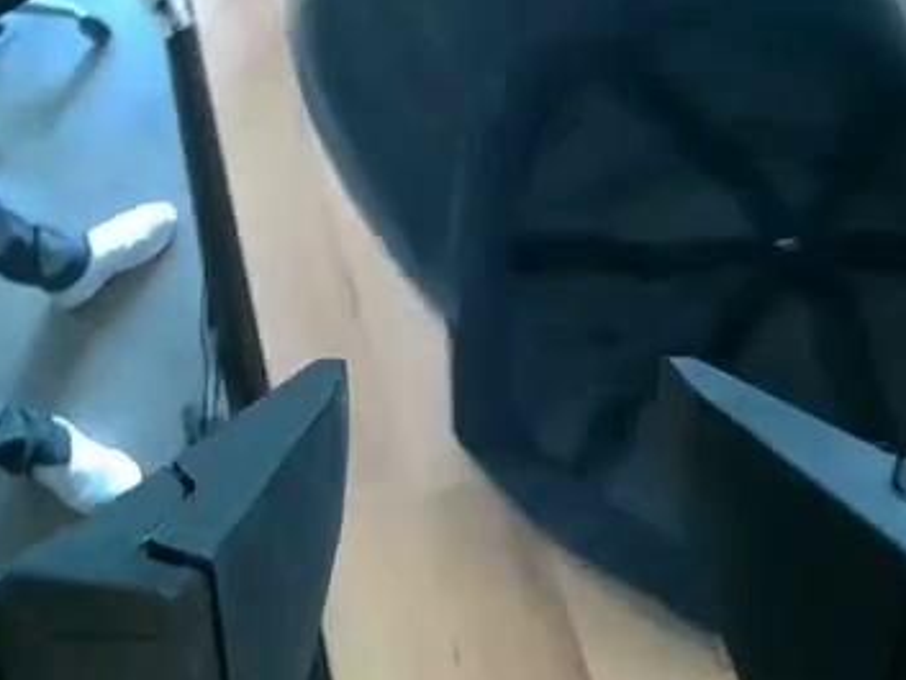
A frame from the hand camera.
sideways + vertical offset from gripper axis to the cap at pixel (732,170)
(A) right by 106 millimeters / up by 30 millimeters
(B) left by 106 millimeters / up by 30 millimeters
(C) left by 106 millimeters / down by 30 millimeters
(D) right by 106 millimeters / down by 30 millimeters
D
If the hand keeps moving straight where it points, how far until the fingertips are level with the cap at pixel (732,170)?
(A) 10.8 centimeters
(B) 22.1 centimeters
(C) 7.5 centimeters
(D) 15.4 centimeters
B
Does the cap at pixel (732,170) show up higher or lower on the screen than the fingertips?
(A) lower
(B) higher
B
